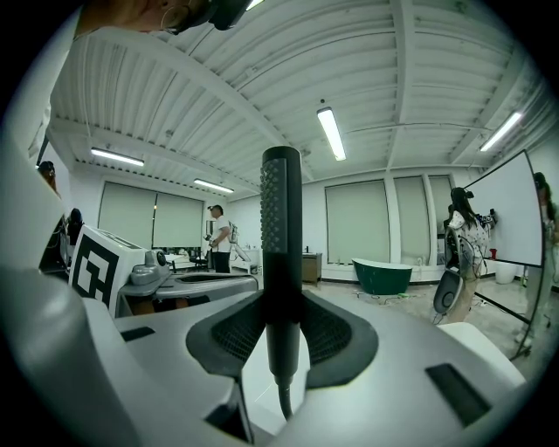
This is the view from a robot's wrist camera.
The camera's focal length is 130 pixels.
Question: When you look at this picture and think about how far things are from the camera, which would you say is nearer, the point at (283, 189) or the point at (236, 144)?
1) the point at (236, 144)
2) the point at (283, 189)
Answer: 2

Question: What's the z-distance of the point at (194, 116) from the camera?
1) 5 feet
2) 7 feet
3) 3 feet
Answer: 1

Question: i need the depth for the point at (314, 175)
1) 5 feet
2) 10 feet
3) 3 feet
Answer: 2

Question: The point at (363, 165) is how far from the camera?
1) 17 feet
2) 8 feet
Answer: 2

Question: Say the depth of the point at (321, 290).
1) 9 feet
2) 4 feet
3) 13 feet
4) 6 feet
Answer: 1

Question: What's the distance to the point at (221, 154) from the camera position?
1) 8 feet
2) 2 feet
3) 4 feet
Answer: 1

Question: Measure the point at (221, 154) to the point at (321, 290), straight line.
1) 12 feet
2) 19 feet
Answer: 1

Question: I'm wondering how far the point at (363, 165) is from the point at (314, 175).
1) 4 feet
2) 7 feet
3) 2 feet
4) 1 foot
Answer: 1

